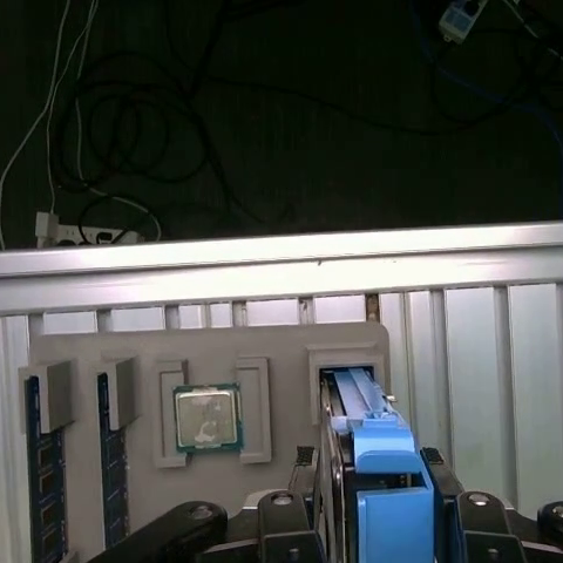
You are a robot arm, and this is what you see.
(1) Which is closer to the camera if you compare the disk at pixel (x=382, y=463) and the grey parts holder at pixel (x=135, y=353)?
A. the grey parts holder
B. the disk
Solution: B
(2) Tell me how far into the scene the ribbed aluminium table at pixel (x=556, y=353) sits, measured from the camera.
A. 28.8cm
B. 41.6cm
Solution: A
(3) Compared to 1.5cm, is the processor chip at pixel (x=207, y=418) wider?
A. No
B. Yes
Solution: B
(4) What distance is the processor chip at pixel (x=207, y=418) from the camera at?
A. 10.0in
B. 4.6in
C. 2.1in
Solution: A
